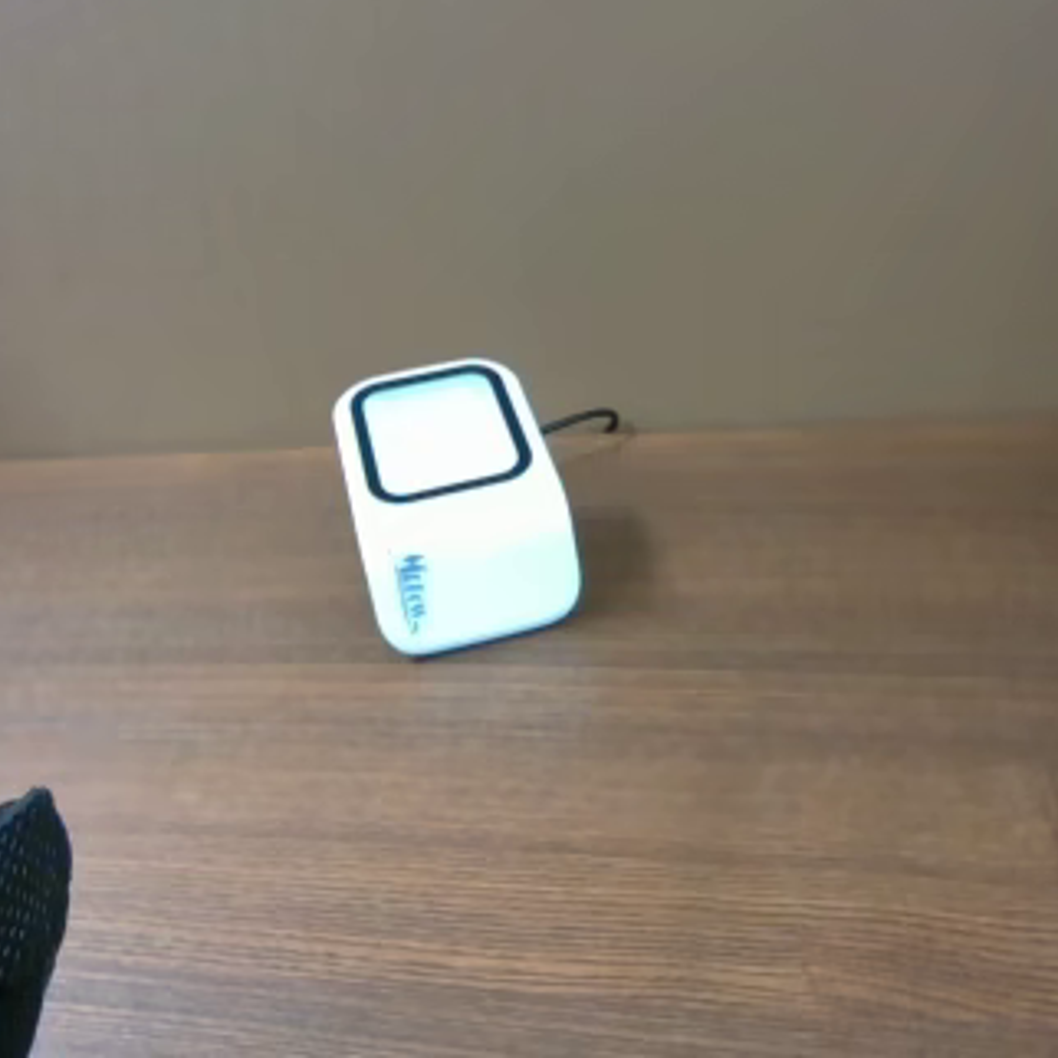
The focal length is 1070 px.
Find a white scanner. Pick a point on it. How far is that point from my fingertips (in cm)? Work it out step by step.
Where the fingertips would meet: pixel (578, 855), depth ≈ 9.5 cm
White scanner: pixel (448, 468), depth ≈ 46.2 cm
Ahead = object depth - fingertip depth = 46.2 - 9.5 = 36.7 cm
Right of the fingertips ≈ -5.7 cm
Down from the fingertips ≈ -3.3 cm
Straight-line distance = √(ahead² + right² + down²) = √(36.7² + (-5.7)² + (-3.3)²) = 37.3 cm
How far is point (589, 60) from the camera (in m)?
0.550
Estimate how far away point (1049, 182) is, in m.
0.542
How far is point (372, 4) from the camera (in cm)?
55.3
